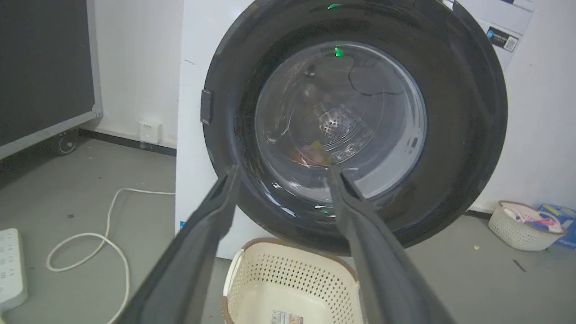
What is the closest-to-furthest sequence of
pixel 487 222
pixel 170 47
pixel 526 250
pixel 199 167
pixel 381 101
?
1. pixel 381 101
2. pixel 199 167
3. pixel 170 47
4. pixel 526 250
5. pixel 487 222

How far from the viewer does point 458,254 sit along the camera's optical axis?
0.91 meters

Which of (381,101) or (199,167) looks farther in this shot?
(199,167)

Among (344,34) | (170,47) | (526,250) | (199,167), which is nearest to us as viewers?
(344,34)

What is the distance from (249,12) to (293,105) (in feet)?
0.62

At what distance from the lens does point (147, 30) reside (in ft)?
2.88

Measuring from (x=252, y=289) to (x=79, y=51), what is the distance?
109.9 centimetres

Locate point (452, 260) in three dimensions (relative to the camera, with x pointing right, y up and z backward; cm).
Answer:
(67.7, -42.3, -87.7)

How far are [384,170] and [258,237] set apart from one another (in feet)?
1.19

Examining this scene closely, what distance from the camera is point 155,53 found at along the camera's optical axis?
916 mm

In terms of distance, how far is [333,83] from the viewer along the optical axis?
44.3 centimetres

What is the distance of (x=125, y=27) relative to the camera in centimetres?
87.4

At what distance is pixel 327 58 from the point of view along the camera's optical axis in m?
0.41

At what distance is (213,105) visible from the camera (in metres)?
0.41

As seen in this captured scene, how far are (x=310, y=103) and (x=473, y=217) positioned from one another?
133.3cm

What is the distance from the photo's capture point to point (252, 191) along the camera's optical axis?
479mm

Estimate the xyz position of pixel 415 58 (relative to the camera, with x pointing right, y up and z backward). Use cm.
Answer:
(21.6, 16.7, -36.4)

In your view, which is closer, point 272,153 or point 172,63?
point 272,153

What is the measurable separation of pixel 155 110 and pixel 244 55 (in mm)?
845

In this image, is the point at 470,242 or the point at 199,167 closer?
the point at 199,167

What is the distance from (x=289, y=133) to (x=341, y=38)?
0.21 metres

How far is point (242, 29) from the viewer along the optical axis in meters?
0.36

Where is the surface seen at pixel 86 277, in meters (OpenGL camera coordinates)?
(-0.508, -0.303, -0.528)
